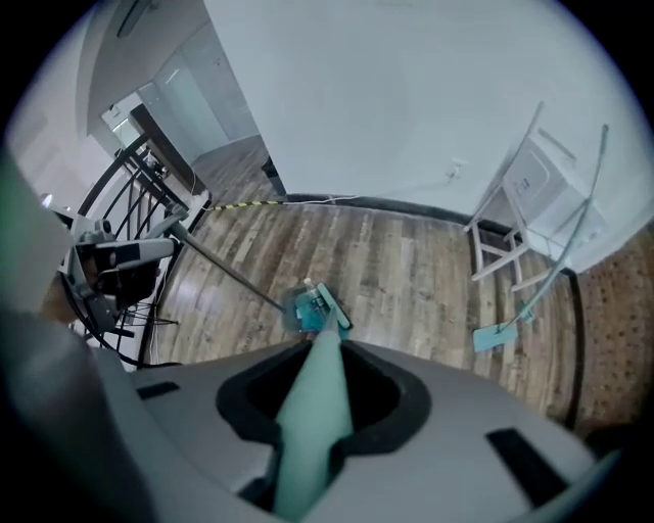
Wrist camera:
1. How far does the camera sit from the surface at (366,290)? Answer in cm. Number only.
78.2
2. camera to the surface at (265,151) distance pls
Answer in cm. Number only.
177.9
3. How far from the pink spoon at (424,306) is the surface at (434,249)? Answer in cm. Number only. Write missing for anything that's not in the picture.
missing
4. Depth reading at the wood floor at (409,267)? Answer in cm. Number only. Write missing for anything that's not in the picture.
79.4
